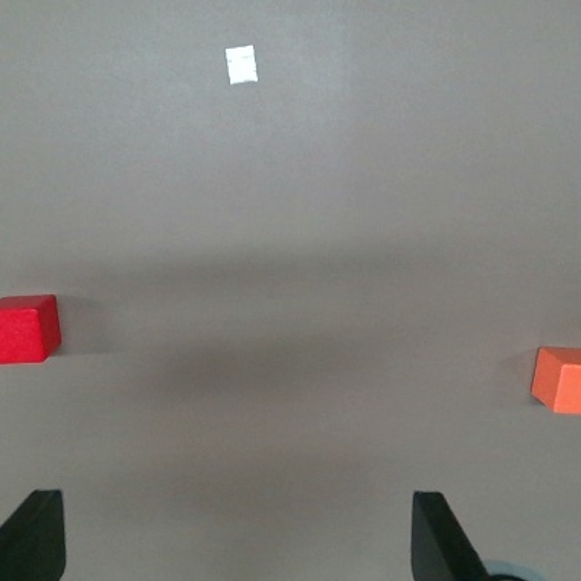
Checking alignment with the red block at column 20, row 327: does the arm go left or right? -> Left
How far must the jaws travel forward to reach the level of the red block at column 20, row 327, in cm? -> 33.7 centimetres
